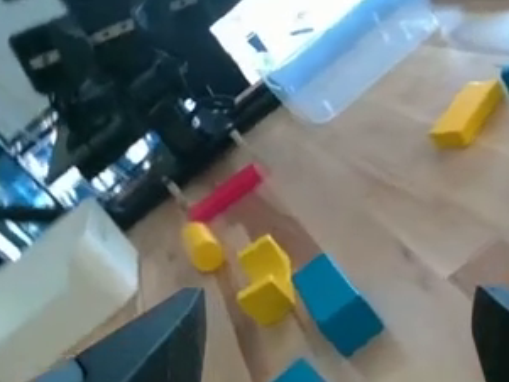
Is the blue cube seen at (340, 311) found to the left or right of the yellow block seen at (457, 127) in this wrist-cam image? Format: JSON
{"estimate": "left"}
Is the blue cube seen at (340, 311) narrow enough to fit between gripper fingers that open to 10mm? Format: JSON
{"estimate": false}
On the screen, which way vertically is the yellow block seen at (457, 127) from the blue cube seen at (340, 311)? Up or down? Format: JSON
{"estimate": "up"}
